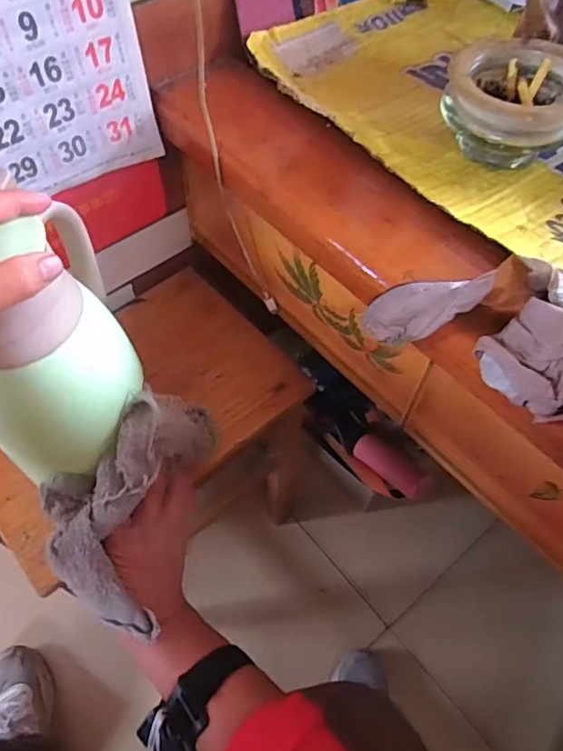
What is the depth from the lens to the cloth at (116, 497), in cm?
41.2
